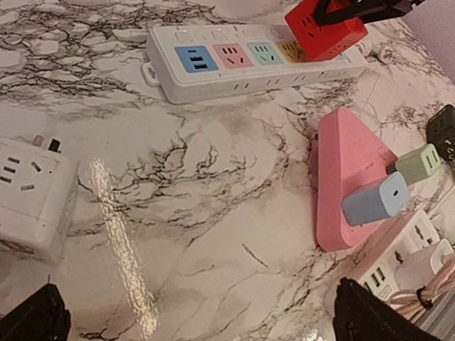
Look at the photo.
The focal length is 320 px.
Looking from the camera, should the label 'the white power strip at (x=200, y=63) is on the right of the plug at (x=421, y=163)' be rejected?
Yes.
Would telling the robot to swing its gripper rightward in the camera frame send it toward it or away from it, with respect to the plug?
Toward it.
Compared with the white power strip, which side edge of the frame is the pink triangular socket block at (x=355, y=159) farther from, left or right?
Left.
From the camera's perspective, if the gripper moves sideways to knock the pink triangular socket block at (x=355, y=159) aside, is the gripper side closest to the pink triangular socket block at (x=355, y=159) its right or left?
Right.
